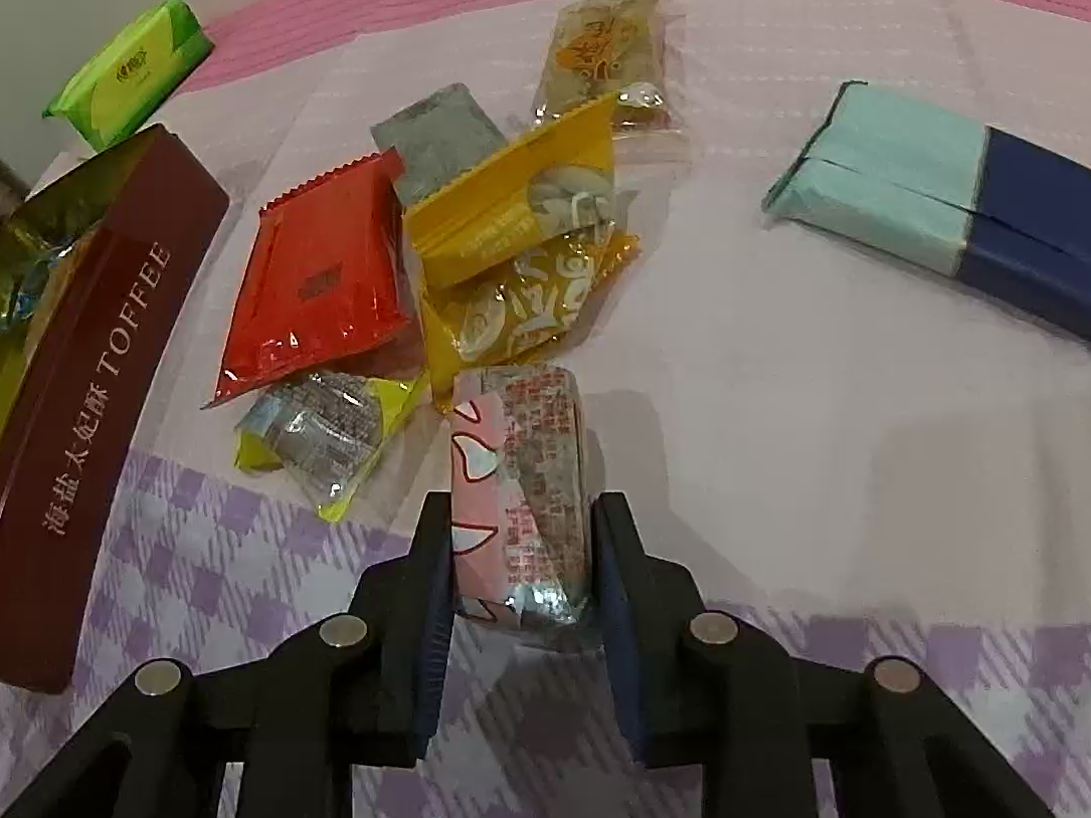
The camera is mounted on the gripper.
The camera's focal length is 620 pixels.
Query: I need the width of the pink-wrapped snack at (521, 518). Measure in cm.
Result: I'd say 2.3 cm.
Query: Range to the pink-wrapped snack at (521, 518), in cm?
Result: I'd estimate 10.0 cm.
